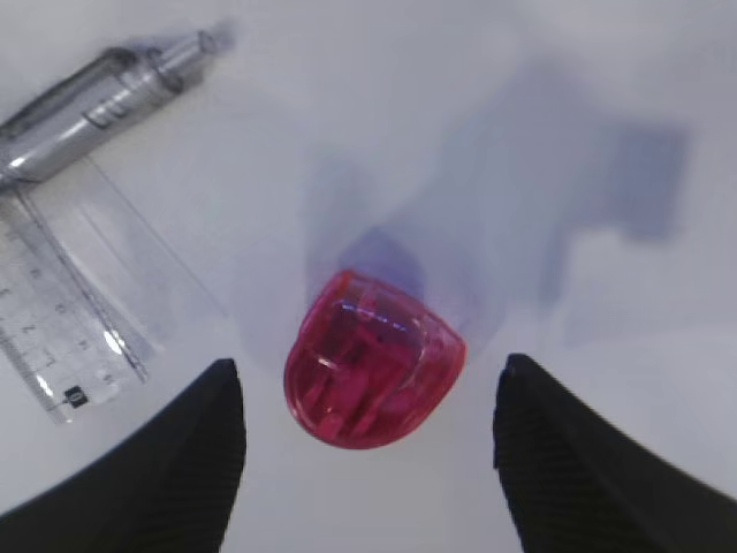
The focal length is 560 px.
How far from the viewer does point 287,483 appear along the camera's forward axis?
0.17 m

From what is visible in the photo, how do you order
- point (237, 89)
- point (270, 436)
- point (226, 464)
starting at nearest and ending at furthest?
point (226, 464), point (237, 89), point (270, 436)

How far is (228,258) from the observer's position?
142mm

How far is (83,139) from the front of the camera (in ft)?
0.42

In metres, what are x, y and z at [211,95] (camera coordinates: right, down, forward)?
(-0.036, -0.036, 0.128)

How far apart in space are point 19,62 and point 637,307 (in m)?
0.15

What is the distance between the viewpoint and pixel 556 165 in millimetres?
127

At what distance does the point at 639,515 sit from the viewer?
65mm

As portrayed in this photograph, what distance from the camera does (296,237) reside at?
0.453 feet

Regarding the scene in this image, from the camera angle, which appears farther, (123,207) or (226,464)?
(123,207)

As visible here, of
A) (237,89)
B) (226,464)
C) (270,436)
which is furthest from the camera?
(270,436)

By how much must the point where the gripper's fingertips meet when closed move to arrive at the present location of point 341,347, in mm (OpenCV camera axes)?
(-6, -4, 11)

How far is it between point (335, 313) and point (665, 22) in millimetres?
92

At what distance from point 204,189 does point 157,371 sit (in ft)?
0.18

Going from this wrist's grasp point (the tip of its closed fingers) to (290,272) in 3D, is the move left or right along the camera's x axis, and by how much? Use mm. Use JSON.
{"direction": "left", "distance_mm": 19}

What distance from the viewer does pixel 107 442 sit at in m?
0.17

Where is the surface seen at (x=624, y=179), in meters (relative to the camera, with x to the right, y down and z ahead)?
(0.056, -0.017, 0.126)

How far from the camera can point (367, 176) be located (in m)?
0.13

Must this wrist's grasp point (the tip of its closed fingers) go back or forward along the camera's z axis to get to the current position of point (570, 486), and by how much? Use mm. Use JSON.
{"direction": "back", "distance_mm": 40}

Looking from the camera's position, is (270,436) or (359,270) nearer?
(359,270)

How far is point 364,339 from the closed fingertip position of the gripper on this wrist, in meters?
0.01

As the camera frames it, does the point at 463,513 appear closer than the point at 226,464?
No

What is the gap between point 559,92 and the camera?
0.12 meters

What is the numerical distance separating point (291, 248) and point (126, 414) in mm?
72

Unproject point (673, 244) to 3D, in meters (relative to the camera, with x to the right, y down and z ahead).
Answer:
(0.069, -0.002, 0.130)

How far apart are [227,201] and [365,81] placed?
4.4 centimetres

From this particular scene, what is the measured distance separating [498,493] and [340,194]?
0.317 ft
